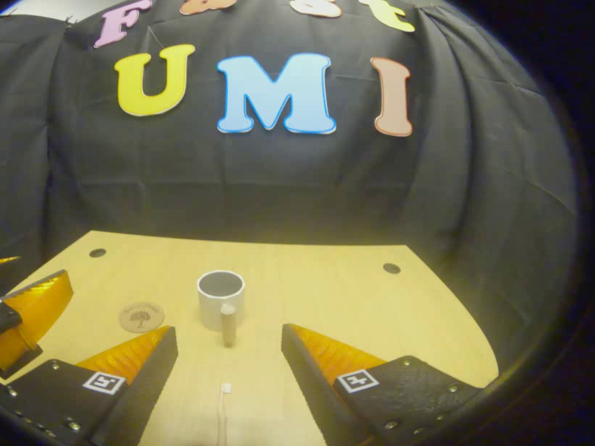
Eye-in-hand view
what's the real distance the point at (79,215) to the point at (348,250)
I need it in metres. Leave out the unit. 0.987
I need to know: is the cup near (220,298) over 0.1 m from the camera? Yes.
What's the as-the-crow-flies distance from the point at (396,89) to the coaster near (142,316) (metres)? Leave out the unit. 0.959
Taking the coaster near (142,316) as the closer one, how much farther is the point at (81,175) (metres)? Leave out the unit. 0.267
